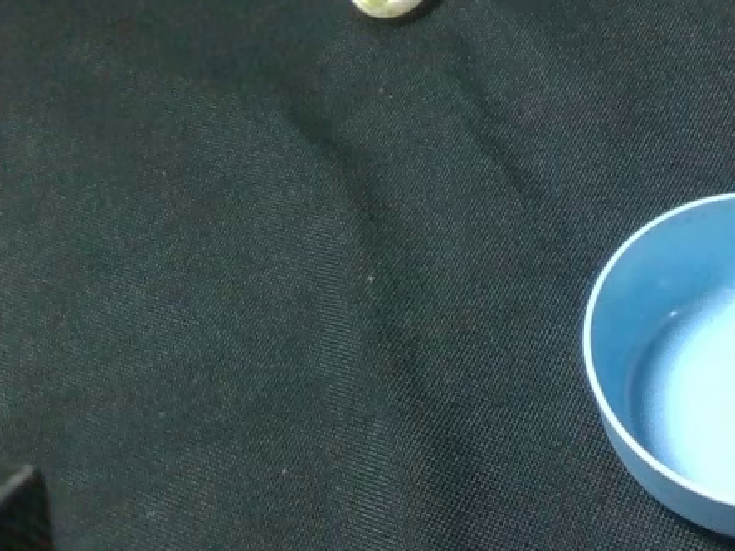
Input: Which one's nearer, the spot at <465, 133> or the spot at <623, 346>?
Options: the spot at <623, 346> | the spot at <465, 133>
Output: the spot at <623, 346>
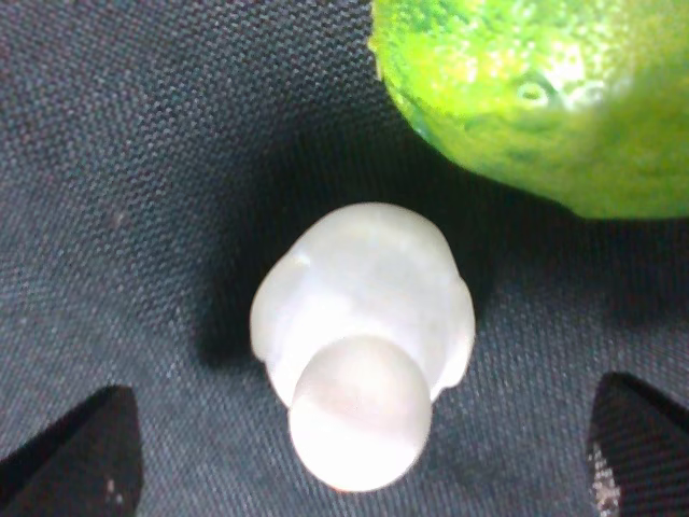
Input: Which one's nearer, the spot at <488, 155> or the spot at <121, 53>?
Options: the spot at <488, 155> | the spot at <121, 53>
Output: the spot at <488, 155>
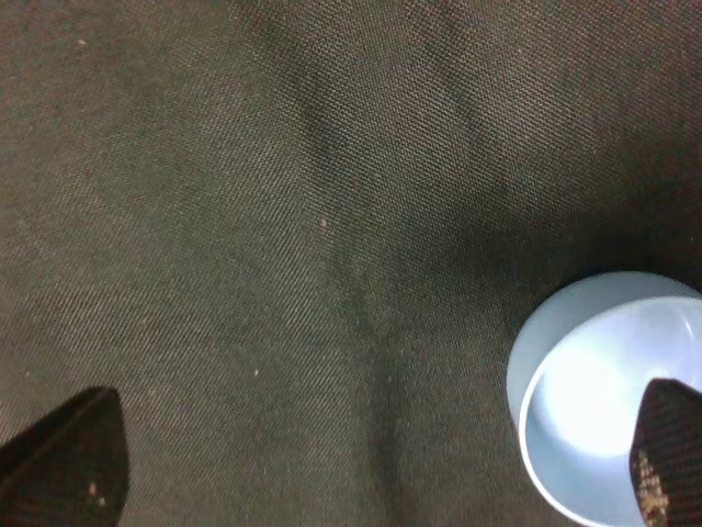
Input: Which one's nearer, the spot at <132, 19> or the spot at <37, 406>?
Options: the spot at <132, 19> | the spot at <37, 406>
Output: the spot at <132, 19>
